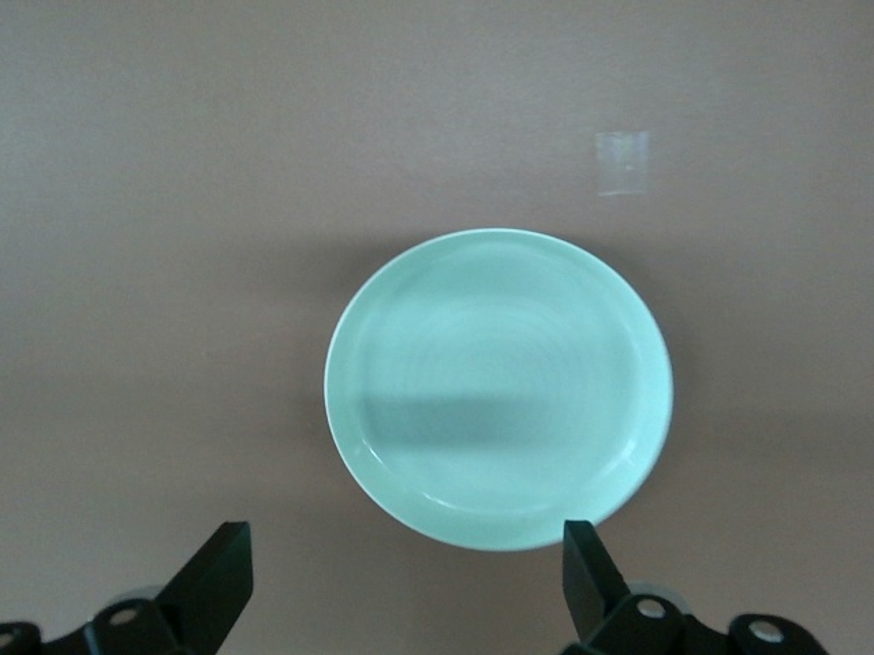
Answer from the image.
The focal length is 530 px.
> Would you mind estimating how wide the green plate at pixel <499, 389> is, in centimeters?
about 18.4 centimeters
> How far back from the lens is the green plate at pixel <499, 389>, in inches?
about 11.7 inches
